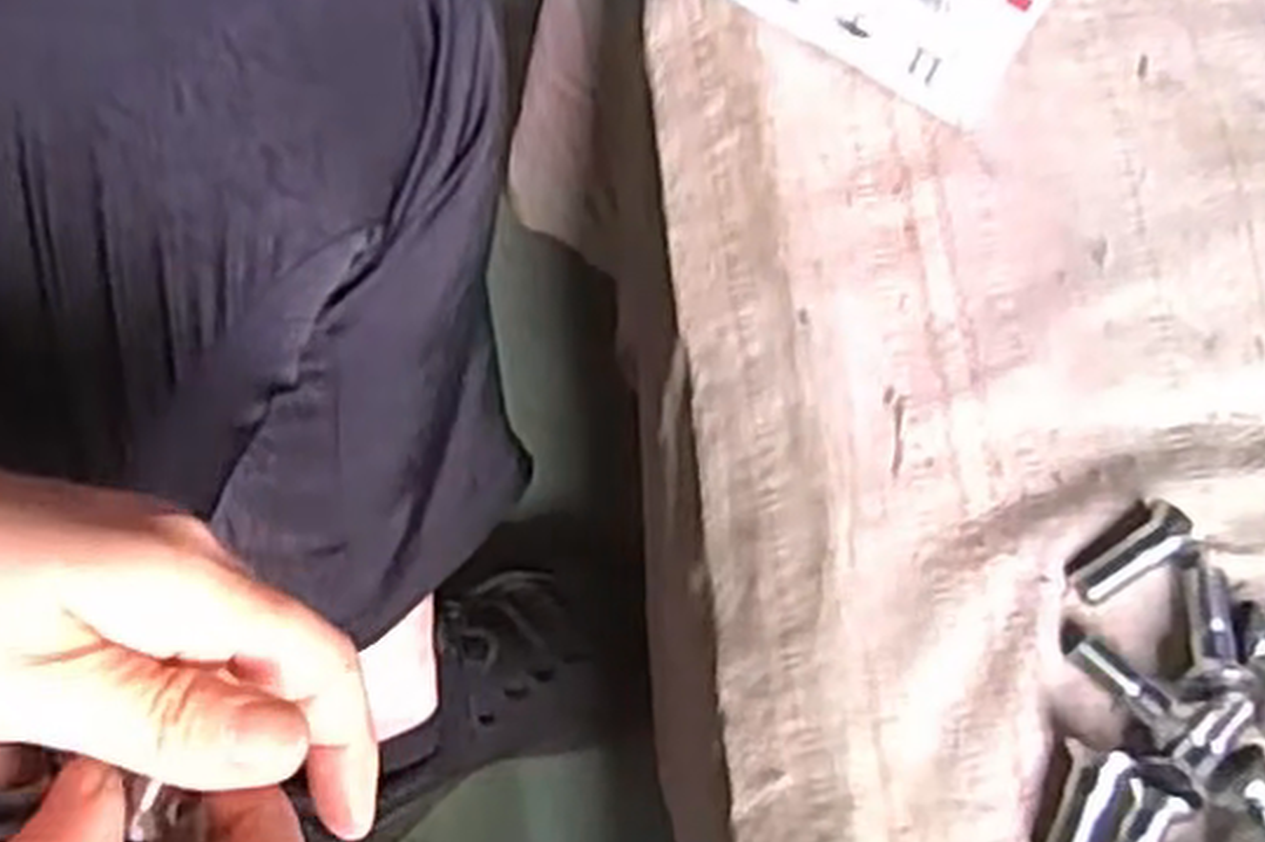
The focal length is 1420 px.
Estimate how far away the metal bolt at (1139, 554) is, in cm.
40.7
